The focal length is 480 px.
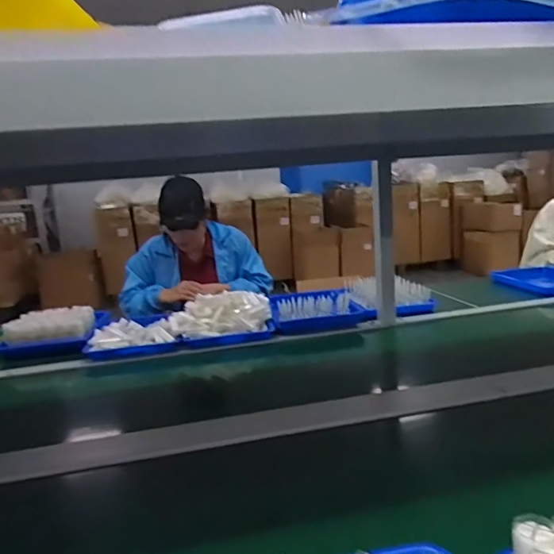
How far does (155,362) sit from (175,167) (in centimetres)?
56.7

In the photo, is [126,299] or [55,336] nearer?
[55,336]

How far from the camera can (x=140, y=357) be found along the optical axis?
1241mm

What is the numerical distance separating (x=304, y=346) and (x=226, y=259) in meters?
0.547

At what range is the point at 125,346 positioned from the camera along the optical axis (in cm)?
123.8

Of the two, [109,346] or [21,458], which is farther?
[109,346]

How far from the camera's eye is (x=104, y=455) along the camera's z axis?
2.592 feet

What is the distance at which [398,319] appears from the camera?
132.4 centimetres

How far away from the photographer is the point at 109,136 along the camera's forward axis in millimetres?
1219

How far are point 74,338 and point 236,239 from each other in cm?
68.4

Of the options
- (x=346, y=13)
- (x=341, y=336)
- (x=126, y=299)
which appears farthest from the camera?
(x=126, y=299)

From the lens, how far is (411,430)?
4.555ft

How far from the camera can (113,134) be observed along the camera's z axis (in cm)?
121.9

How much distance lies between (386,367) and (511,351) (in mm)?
970

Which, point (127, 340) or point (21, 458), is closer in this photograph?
point (21, 458)

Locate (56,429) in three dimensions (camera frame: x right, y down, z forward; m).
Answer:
(-0.620, 0.430, 1.359)

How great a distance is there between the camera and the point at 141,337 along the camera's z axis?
1.264 metres

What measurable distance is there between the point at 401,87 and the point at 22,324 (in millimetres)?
1288

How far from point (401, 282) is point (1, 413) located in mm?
1166

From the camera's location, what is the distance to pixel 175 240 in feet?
5.409

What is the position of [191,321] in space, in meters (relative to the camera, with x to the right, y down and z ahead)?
(-0.224, 0.118, 1.270)

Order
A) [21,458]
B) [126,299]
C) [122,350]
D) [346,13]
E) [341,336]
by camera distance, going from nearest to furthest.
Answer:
[346,13]
[21,458]
[122,350]
[341,336]
[126,299]

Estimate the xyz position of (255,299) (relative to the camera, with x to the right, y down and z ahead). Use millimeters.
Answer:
(-61, 64, 1359)
